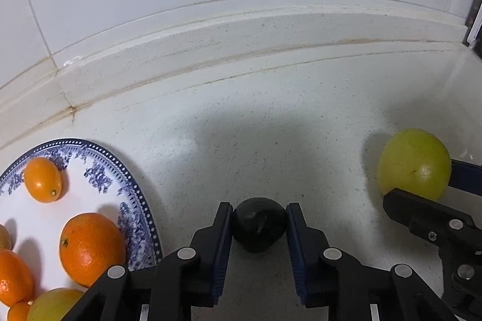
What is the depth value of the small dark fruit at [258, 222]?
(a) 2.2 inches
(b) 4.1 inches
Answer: (b)
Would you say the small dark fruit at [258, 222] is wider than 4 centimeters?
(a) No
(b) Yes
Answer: (a)
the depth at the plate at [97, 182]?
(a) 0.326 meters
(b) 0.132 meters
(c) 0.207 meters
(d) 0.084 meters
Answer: (b)
